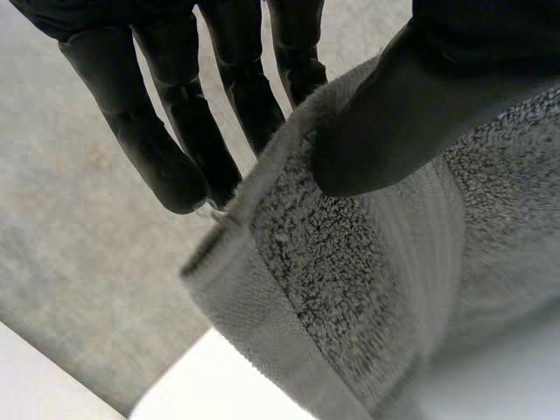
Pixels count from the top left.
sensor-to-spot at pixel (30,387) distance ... 54.4 centimeters
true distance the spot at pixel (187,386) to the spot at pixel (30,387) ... 24.7 centimeters
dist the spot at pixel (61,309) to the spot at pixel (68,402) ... 16.3 centimeters
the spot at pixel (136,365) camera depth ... 69.2 centimeters
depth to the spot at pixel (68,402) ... 58.6 centimeters
